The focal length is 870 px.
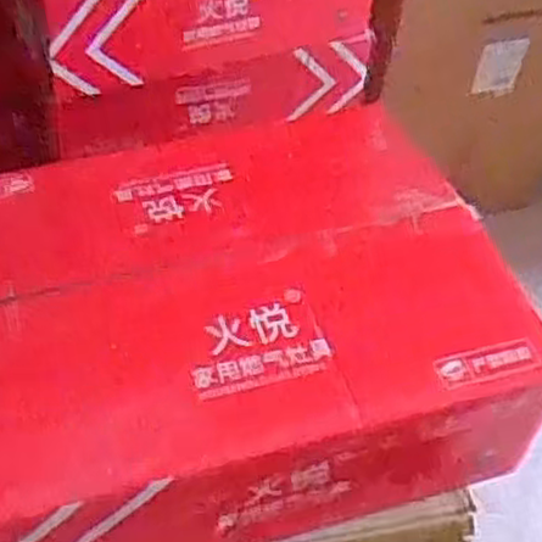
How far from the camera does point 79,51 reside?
977mm

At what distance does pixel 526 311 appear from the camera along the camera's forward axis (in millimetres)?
635

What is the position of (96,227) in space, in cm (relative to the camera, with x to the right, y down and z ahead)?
(-13.2, -3.3, 65.2)

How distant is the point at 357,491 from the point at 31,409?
249 mm

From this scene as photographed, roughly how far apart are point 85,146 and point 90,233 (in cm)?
47.6

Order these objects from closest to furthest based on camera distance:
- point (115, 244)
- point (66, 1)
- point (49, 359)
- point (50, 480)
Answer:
1. point (50, 480)
2. point (49, 359)
3. point (115, 244)
4. point (66, 1)

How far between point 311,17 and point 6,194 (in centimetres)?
56.4

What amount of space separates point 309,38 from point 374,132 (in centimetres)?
37.3

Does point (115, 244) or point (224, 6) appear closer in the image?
point (115, 244)

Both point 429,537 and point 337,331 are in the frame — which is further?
point 429,537

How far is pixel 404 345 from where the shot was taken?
609mm

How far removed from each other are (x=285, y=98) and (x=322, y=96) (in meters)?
0.057

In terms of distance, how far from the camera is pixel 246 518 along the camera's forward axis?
0.605m

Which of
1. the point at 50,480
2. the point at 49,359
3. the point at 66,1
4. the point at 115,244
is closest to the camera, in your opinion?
the point at 50,480

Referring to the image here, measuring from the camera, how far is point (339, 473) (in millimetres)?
606

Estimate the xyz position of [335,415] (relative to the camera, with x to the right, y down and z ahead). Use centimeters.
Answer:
(4.1, 9.4, 56.9)

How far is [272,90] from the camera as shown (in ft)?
3.770

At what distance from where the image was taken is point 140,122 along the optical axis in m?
1.101

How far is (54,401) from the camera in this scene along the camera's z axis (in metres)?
0.547

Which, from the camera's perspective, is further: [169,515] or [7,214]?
[7,214]

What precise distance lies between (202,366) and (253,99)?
2.103ft

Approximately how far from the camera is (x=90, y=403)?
1.814 feet

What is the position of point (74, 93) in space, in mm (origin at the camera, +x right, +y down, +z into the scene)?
(-231, -210, 1011)
